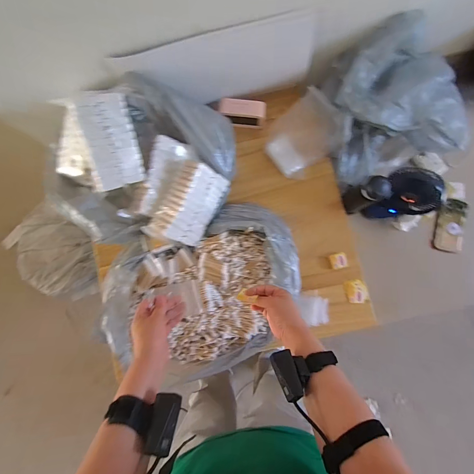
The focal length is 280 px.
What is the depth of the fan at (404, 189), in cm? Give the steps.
Edge pixels: (360, 211), (441, 203)
Real size ≈ 23.3 cm
Size in pixels = sqrt((441 - 360)^2 + (211 - 203)^2) = 81 px
Depth = focal length * real size / size in pixels = 280 * 23.3 / 81 = 80.5 cm
